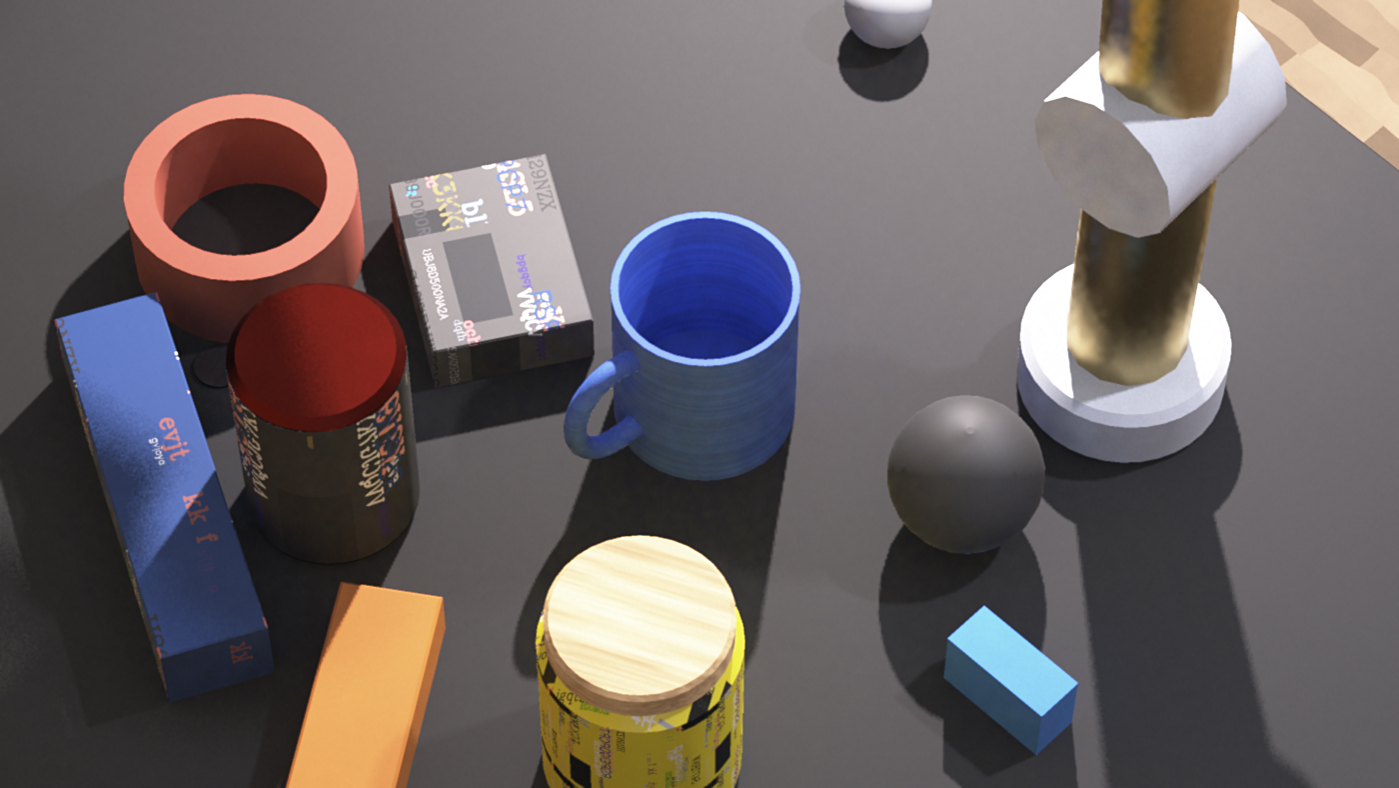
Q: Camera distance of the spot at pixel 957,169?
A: Around 6.2 feet
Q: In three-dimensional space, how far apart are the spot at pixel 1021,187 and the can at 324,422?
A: Around 1.2 feet
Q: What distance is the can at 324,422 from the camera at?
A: Around 5.5 feet
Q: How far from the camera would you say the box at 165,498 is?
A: Around 5.7 feet
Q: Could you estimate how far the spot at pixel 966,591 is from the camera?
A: Around 5.8 feet
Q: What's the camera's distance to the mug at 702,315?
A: Around 6.0 feet
